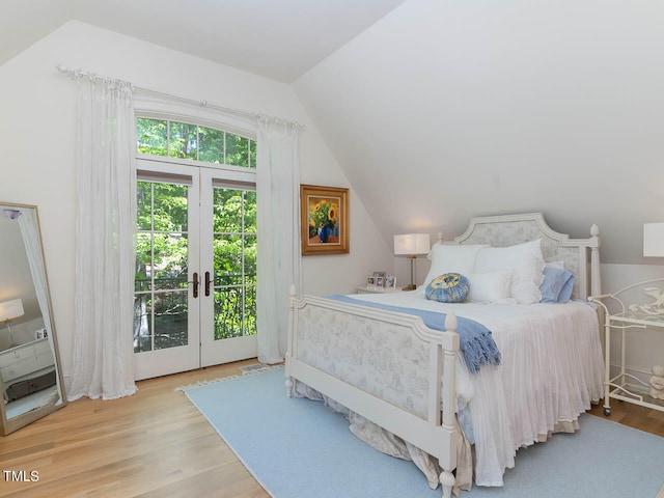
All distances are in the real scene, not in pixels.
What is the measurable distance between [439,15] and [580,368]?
2.72 m

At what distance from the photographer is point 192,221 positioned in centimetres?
366

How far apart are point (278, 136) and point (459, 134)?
1.92 m

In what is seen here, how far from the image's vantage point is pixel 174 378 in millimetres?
3508

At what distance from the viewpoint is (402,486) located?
1.91 meters

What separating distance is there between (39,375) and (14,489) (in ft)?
3.47

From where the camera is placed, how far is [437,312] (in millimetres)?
2492

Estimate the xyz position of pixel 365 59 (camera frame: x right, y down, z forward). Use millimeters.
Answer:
(299, -1682, 3301)

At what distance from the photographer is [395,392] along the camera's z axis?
6.88 feet

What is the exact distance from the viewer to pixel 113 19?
3.00 m

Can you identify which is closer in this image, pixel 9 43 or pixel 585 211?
pixel 9 43

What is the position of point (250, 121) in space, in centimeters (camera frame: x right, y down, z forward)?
(-87, -136, 399)

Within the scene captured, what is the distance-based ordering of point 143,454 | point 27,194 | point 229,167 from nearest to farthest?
point 143,454 → point 27,194 → point 229,167

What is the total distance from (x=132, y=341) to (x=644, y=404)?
3.93 metres

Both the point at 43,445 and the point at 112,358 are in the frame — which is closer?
the point at 43,445

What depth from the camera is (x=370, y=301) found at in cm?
299

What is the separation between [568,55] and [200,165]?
10.3 ft

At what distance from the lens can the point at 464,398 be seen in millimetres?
1828

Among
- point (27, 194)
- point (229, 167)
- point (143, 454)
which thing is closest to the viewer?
point (143, 454)

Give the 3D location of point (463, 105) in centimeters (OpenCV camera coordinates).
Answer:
(108, -118, 305)

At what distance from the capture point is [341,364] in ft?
8.29

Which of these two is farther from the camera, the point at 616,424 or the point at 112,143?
the point at 112,143

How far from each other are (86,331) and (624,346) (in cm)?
431
